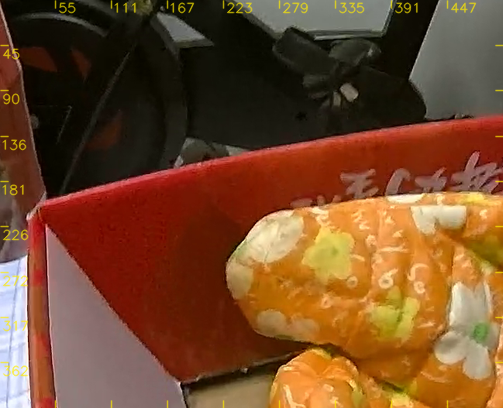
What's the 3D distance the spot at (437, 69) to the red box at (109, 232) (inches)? The distance is about 44.2 in.
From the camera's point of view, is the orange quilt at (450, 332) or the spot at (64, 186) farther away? The spot at (64, 186), it's more distant.
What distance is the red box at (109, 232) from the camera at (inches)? The camera is 8.1 in from the red box at (109, 232).
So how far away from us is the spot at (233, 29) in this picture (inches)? Depth: 34.9 in.
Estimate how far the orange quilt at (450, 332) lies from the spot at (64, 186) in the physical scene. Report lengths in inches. roughly 37.3 in
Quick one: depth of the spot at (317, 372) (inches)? Approximately 6.4 in.
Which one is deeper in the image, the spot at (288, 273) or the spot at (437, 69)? The spot at (437, 69) is the more distant one.
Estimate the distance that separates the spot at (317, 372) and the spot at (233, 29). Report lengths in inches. About 31.3 in, straight-line.
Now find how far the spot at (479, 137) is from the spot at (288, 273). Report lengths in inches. I'd say 4.1 in.
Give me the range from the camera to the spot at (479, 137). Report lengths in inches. Roughly 8.9 in from the viewpoint.
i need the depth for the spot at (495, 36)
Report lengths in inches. Its depth is about 44.3 in.
